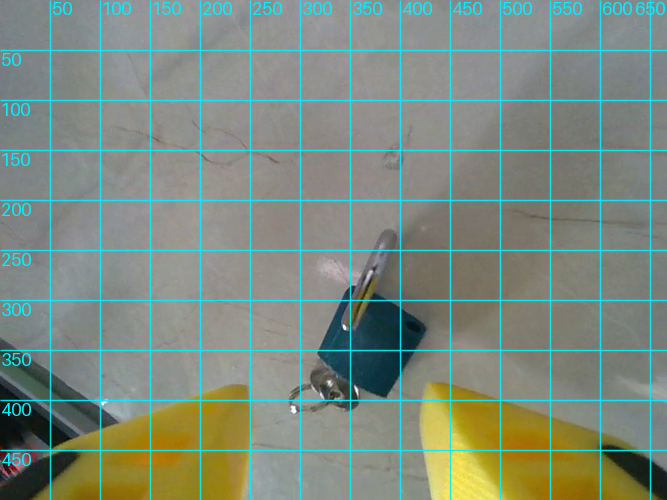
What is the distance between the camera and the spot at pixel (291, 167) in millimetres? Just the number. 122
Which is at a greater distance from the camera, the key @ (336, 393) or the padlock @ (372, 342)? key
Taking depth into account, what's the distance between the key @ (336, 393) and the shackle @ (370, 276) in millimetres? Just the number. 50
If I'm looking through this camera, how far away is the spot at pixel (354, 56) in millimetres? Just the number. 105
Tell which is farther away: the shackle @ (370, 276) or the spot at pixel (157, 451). shackle @ (370, 276)
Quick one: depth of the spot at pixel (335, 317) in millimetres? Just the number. 122
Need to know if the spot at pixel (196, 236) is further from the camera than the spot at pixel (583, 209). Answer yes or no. Yes
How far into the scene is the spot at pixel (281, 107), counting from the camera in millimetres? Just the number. 118
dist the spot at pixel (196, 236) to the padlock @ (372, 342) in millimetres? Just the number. 77
